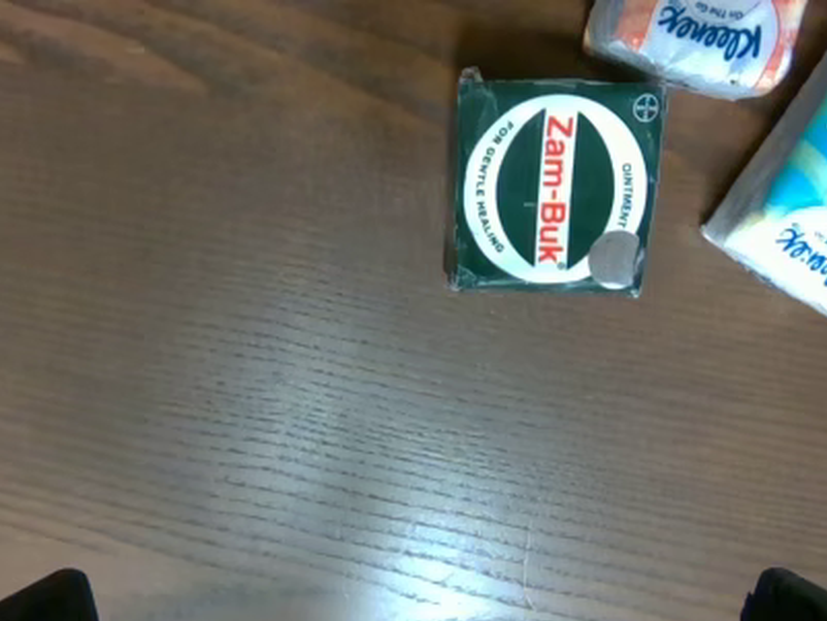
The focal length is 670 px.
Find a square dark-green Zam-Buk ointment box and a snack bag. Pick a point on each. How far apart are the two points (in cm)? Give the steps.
Square dark-green Zam-Buk ointment box: pixel (557, 176), depth ≈ 20.1 cm
Snack bag: pixel (712, 44), depth ≈ 18.6 cm
Gap in the image plane ≈ 5.2 cm
Depth gap = 20.1 - 18.6 = 1.5 cm
Straight-line distance = sqrt(gap in the image plane^2 + depth gap^2) = sqrt(5.2^2 + 1.5^2) = 5.4 cm
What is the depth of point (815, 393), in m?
0.241
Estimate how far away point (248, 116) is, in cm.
22.1
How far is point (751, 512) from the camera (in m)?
0.255
